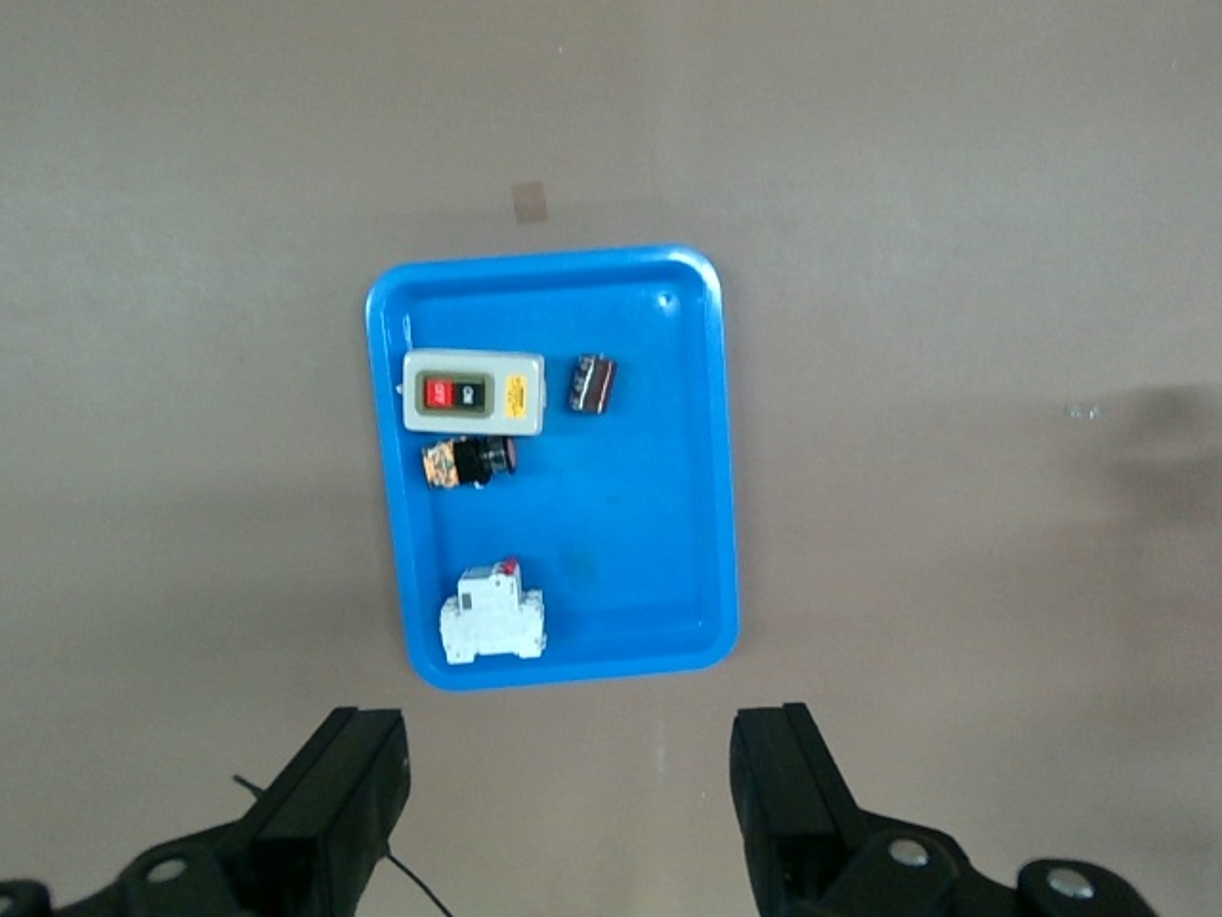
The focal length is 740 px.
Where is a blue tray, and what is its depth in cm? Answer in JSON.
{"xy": [613, 514], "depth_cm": 60.3}
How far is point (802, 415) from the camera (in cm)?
59.5
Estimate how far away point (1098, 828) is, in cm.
67.0
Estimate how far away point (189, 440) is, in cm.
57.9
